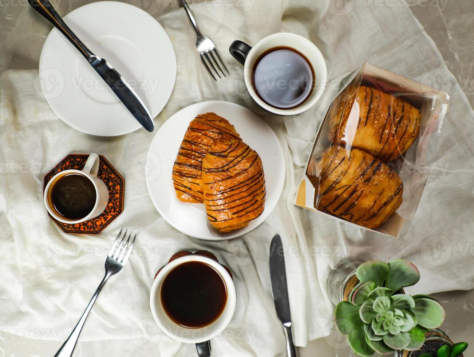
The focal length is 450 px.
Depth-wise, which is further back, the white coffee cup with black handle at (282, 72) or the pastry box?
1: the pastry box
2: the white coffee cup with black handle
2
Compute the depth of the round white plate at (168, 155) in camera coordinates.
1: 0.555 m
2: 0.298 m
1
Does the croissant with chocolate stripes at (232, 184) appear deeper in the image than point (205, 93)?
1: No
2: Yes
1
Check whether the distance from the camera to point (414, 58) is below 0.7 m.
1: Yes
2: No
1
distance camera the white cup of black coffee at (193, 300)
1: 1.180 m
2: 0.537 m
2
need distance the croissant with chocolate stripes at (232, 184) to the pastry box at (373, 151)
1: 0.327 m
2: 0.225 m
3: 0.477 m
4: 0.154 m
4
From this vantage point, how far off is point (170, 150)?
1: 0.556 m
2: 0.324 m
1
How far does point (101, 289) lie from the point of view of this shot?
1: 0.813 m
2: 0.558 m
2
